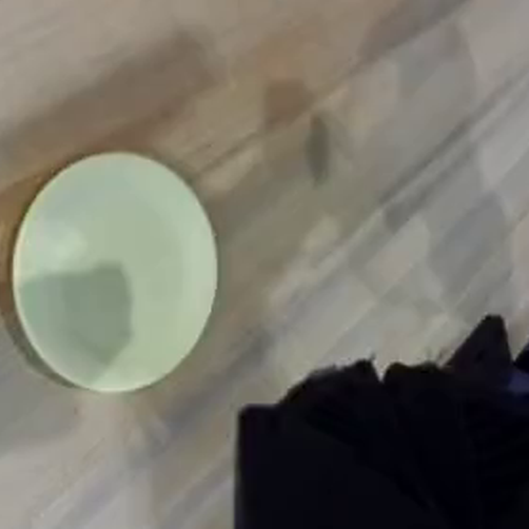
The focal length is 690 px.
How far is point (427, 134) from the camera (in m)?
0.502
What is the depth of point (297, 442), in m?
0.157
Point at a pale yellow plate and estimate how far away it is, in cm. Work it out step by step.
Location: (115, 269)
Endpoints: (114, 155), (114, 391)
Apparent span = 391 - 155 = 236 px
Physical span: about 11.3 cm
Depth = focal length * physical span / apparent span = 690 * 11.3 / 236 = 33.0 cm
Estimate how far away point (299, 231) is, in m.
0.422
